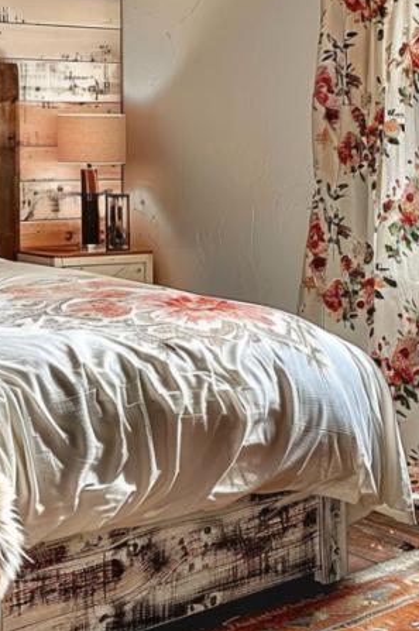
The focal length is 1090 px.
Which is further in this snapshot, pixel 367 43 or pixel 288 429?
pixel 367 43

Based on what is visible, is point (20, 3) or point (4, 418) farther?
point (20, 3)

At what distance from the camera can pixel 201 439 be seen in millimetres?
2330

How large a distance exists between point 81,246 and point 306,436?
2406 millimetres

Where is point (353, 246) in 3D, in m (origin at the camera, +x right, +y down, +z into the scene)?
(0.49, -0.24, 3.75)

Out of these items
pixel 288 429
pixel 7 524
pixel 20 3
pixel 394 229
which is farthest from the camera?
pixel 20 3

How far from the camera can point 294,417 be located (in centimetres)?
250

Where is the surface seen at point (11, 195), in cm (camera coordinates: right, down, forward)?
(-82, -50, 451)

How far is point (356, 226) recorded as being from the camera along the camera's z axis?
12.2 feet

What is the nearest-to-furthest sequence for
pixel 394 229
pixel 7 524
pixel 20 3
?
pixel 7 524 < pixel 394 229 < pixel 20 3

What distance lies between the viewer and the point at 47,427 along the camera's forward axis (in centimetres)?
211

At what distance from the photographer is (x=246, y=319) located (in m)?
2.65

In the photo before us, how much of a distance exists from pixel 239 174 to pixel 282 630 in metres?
2.25

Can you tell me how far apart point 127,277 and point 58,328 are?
7.01 feet

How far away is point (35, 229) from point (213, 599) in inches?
101

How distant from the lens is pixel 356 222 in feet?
12.2

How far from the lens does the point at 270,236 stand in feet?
14.0

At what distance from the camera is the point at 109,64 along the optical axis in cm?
491

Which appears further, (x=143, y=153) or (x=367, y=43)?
(x=143, y=153)

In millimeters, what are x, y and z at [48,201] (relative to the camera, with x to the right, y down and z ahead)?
(-710, -504, 4794)

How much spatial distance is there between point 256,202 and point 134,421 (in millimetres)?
2200

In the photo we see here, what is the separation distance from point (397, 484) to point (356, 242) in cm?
121

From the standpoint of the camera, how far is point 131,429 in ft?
7.31
